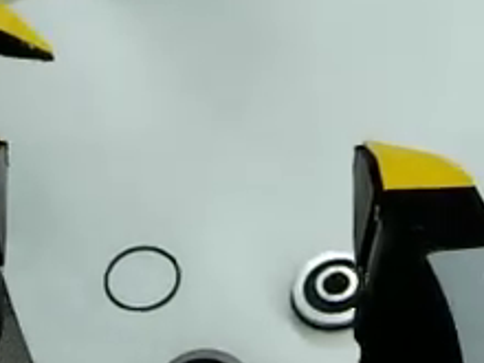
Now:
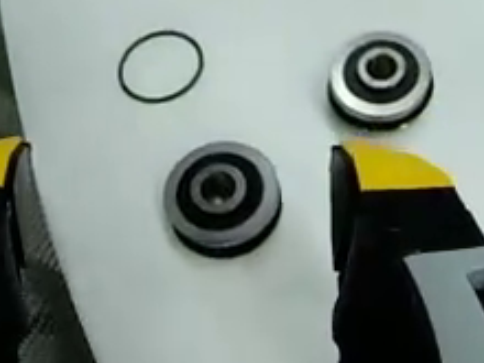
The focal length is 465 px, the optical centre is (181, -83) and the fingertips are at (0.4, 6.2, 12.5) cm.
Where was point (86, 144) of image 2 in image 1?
[81, 347]
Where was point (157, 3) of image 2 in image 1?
[135, 206]
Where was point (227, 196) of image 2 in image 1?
out of view
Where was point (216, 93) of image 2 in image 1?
[194, 302]
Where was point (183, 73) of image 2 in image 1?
[163, 285]
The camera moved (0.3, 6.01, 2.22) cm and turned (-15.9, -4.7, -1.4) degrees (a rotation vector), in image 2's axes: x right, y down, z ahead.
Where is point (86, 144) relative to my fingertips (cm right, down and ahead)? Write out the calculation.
Match in image 1: (81, 347)
Lens distortion: too large to triangulate
Depth by eye ~ 19.1 cm
Right of the camera ~ -4.3 cm
Down from the camera ~ 10.3 cm
From the fingertips = (right, down, depth) - fingertips = (-4.3, 10.3, 19.1) - (0.4, 6.2, 12.5) = (-4.7, 4.1, 6.6) cm
Between the fingers? no
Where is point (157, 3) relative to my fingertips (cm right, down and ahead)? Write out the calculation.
Match in image 1: (135, 206)
Lens distortion: too large to triangulate
Depth by eye ~ 25.7 cm
Right of the camera = (x - centre x) * depth / focal length = (157 - 181) * 25.7 / 465 = -1.3 cm
Down from the camera = (y - centre y) * depth / focal length = (3 - (-83)) * 25.7 / 465 = 4.8 cm
From the fingertips = (right, down, depth) - fingertips = (-1.3, 4.8, 25.7) - (0.4, 6.2, 12.5) = (-1.7, -1.4, 13.2) cm
Between the fingers? no
